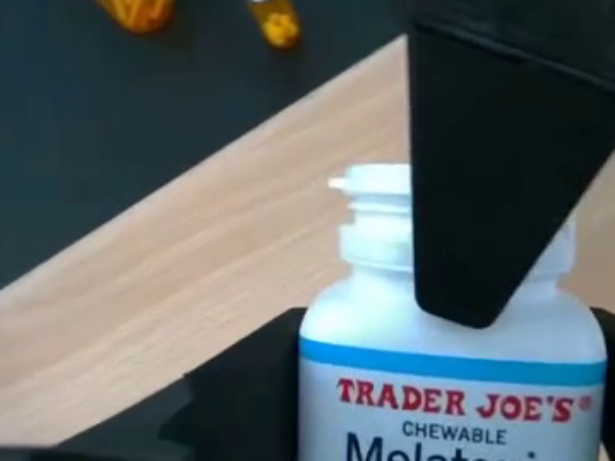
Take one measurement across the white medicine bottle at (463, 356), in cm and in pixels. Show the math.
Physical span ≈ 4.6 cm
Edge pixels: (300, 354), (605, 359)
Span in pixels = √((605 - 300)² + (359 - 354)²) = 305 px
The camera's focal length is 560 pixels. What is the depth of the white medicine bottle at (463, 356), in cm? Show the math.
Depth = focal length × physical span / span in pixels = 560 × 4.6 / 305 = 8.4 cm
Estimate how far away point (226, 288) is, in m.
0.18
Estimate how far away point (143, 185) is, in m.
0.34
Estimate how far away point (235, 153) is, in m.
0.18
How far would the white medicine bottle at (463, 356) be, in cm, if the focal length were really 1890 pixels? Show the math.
Depth = focal length × physical span / span in pixels = 1890 × 4.6 / 305 = 28.5 cm
